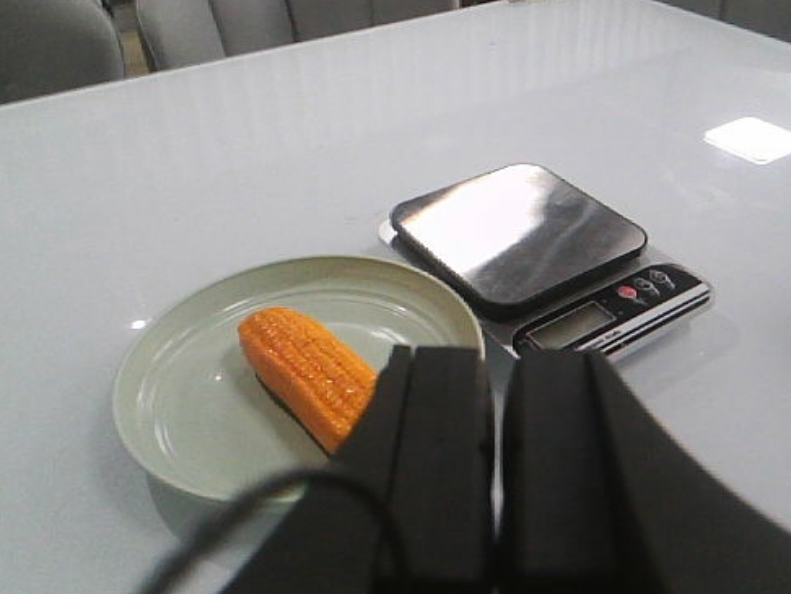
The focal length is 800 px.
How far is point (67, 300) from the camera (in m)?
0.533
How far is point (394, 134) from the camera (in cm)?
75.4
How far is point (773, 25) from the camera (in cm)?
117.2
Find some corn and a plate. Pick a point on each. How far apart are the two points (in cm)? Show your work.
Corn: pixel (316, 375), depth ≈ 41.0 cm
Plate: pixel (194, 414), depth ≈ 43.0 cm
Gap across the image ≈ 7.4 cm
Depth gap = 43.0 − 41.0 = 2.0 cm
Total distance = √(gap across the image² + depth gap²) = √(7.4² + 2.0²) = 7.7 cm
